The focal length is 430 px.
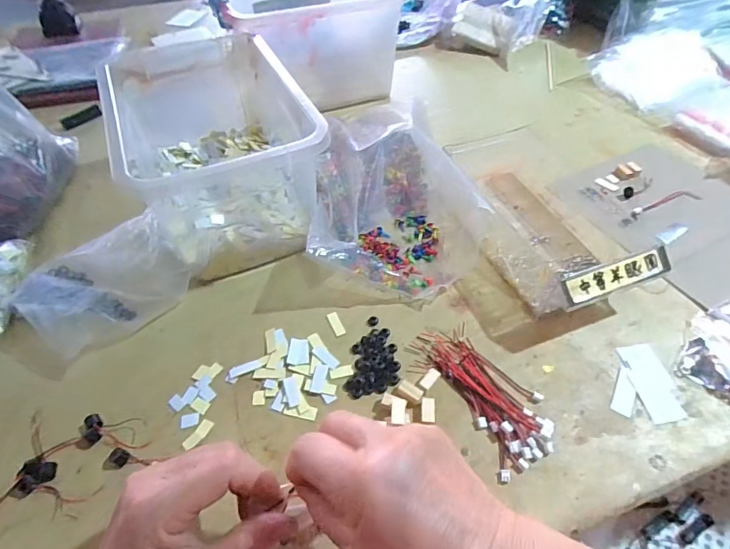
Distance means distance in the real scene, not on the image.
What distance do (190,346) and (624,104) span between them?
0.74 m

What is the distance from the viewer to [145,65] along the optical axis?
0.52 metres

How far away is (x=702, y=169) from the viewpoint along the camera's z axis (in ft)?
1.94

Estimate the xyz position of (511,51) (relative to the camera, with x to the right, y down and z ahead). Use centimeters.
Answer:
(27.8, -42.3, 82.0)

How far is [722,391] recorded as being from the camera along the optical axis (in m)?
0.38

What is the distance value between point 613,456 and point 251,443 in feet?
0.97

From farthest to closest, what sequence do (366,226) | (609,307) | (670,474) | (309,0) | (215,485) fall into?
(309,0), (366,226), (609,307), (670,474), (215,485)

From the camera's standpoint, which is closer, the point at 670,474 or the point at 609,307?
the point at 670,474

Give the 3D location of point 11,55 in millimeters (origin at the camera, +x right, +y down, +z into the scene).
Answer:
(-709, -439, 865)

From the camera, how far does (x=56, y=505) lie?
32.3 cm

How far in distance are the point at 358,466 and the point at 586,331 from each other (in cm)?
32.0

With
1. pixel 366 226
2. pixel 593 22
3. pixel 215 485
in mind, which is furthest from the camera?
pixel 593 22

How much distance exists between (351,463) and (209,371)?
239 millimetres

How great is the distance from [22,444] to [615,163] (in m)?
0.74

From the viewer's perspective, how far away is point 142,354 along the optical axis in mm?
407

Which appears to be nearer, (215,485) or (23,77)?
(215,485)

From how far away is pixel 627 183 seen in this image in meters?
0.57

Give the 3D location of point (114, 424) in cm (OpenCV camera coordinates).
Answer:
(-21.0, 12.6, 36.2)

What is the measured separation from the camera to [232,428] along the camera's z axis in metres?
0.36

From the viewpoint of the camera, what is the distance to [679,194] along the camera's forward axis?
1.809ft

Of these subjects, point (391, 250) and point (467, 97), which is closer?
point (391, 250)

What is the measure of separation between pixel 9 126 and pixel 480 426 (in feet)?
2.16

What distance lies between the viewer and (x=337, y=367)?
0.40 meters
